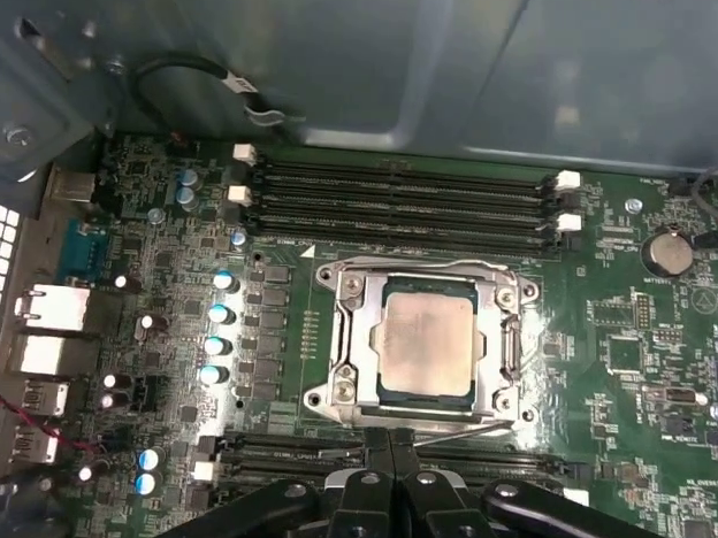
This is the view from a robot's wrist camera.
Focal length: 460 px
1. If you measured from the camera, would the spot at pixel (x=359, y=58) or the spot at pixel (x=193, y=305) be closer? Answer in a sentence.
From the camera's viewpoint, the closer of the spot at pixel (x=359, y=58) and the spot at pixel (x=193, y=305) is the spot at pixel (x=359, y=58).
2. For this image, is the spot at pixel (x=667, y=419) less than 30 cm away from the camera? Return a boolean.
True
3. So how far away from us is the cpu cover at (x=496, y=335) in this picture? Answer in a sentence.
The camera is separated from the cpu cover at (x=496, y=335) by 20.0 cm.
